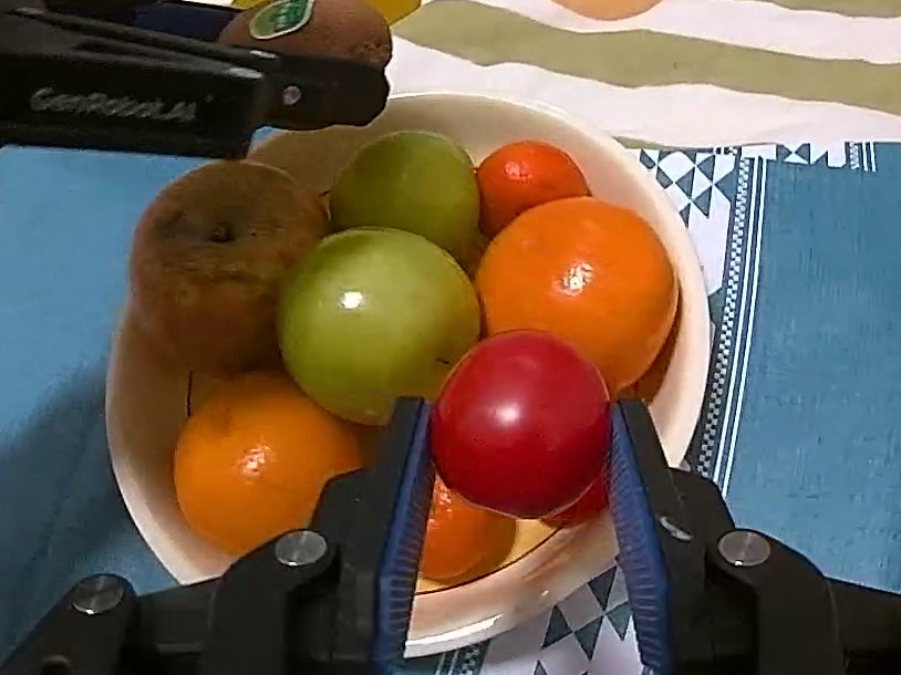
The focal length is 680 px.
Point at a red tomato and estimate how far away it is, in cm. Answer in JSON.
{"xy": [520, 421], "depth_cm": 10.9}
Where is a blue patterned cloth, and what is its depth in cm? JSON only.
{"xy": [836, 291], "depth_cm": 21.6}
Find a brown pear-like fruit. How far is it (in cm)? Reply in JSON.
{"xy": [227, 263], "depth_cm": 18.4}
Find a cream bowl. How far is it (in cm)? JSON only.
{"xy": [686, 269], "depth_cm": 19.6}
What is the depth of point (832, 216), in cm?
23.3
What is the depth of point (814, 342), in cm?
20.7
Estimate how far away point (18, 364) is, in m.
0.254
